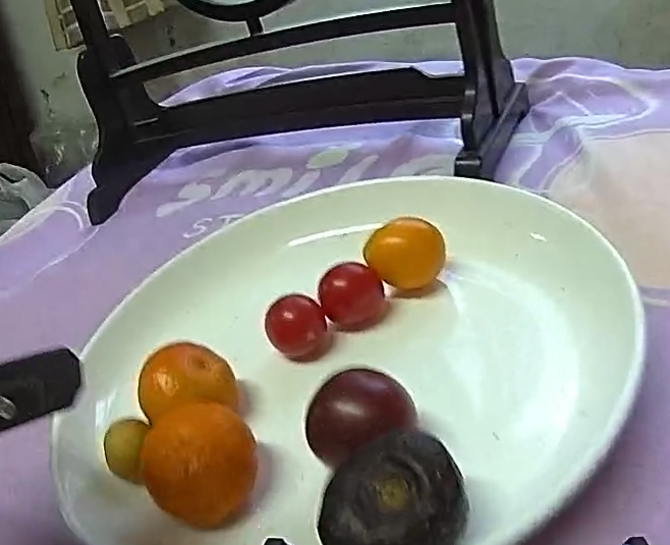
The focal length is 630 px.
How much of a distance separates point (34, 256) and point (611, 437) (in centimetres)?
49.1

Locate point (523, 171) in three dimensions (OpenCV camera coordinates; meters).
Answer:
(0.117, -0.066, 0.383)

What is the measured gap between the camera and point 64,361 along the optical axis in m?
0.174

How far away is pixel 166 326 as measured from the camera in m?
0.331

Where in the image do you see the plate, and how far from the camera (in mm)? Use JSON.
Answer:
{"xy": [558, 309], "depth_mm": 263}

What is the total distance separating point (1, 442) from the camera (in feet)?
1.043

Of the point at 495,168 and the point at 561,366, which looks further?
the point at 495,168

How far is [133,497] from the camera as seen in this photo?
23.9 centimetres

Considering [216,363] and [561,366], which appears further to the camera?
[216,363]

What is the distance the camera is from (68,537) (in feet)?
0.807

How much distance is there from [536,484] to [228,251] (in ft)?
0.739

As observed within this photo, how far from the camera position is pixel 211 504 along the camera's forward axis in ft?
0.682

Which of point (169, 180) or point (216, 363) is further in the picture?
point (169, 180)

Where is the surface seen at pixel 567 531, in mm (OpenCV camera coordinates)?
(76, 85, 183)

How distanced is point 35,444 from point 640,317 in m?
0.303

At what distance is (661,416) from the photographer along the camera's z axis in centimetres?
20.8

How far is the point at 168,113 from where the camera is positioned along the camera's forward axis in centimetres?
54.9

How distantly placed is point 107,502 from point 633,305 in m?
0.222
